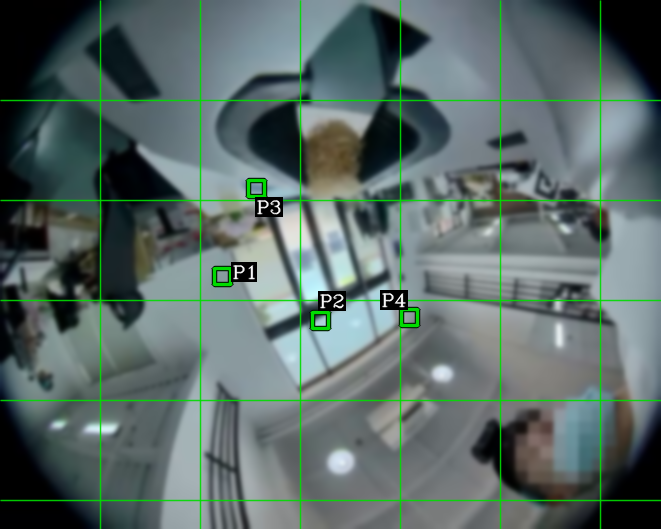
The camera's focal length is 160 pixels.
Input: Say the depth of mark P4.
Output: ~4.4 metres
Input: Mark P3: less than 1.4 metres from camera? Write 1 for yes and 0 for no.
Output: 1
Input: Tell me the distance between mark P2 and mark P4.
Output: ~2.8 metres
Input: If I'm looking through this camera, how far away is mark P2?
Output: ~3.5 metres
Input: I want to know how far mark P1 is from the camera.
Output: ~2.3 metres
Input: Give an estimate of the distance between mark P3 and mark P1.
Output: ~2.4 metres
